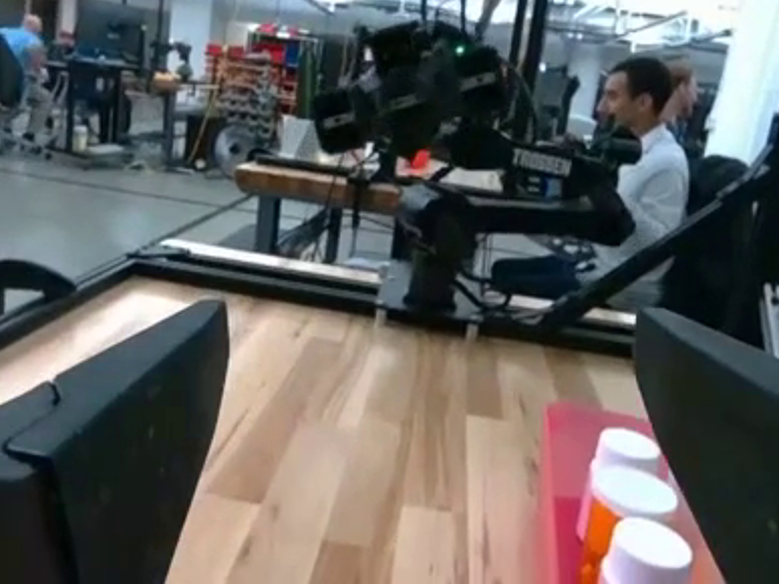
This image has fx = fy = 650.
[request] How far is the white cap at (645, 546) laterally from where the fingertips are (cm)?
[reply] 11.6 to the right
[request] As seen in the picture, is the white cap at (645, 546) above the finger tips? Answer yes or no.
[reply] no
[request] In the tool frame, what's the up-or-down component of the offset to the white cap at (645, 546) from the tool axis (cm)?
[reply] 19.6 down
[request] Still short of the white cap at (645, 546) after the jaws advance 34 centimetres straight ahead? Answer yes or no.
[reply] no
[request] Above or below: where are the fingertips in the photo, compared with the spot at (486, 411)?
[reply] above
